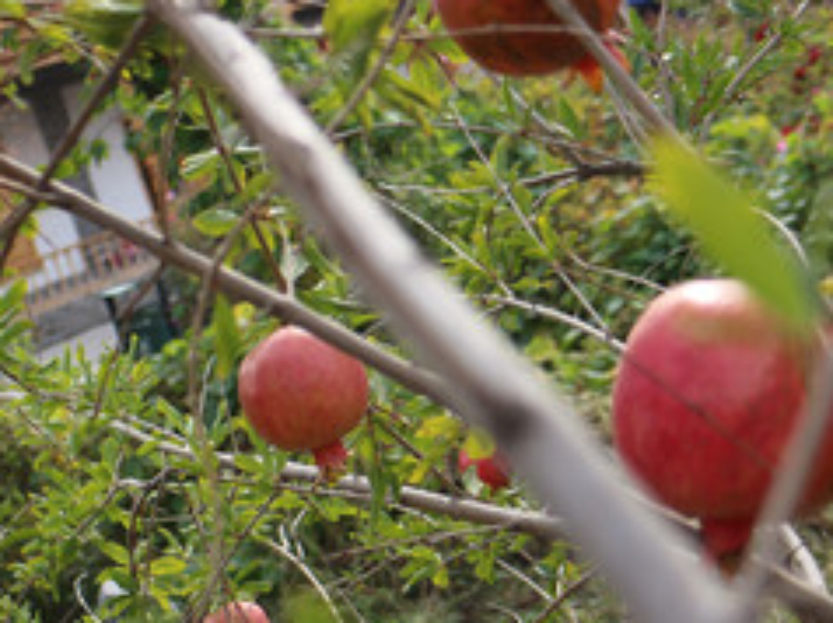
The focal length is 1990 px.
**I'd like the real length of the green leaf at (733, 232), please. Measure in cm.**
4.8 centimeters

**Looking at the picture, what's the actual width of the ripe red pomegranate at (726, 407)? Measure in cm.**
8.5 centimeters

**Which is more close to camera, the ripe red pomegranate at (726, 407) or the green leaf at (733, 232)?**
the green leaf

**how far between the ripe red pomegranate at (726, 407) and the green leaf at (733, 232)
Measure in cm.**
27.6 centimeters

